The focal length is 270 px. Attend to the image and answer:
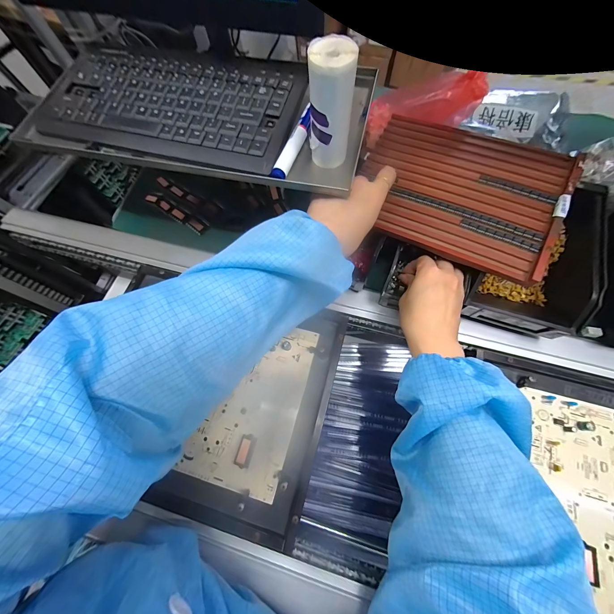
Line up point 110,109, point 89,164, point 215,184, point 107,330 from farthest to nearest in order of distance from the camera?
point 89,164 → point 215,184 → point 110,109 → point 107,330

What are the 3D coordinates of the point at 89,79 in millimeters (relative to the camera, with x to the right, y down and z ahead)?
(-270, -281, 332)

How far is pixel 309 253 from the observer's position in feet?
0.768

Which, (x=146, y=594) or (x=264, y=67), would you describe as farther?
(x=264, y=67)

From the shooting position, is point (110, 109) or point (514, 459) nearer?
point (514, 459)

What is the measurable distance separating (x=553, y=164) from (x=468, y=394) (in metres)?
0.323

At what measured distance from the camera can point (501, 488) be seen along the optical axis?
0.211m

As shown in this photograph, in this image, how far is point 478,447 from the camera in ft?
0.744

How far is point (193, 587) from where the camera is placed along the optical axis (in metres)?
0.207

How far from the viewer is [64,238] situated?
46.7 cm

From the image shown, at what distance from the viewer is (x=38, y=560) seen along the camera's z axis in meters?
0.143

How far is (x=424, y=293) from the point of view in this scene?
29.2cm

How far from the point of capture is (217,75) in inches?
12.53

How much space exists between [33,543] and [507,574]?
28.7cm

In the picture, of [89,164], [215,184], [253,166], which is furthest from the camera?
[89,164]

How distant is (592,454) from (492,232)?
0.930ft

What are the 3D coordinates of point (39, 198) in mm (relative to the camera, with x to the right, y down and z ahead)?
(-556, -225, 557)

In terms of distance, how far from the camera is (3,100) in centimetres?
52.0

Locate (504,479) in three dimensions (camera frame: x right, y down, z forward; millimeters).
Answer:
(158, 137, 214)

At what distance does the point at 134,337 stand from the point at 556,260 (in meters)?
0.507

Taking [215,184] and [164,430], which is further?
[215,184]

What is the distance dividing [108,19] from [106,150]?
236 mm

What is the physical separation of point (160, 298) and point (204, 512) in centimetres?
26.6
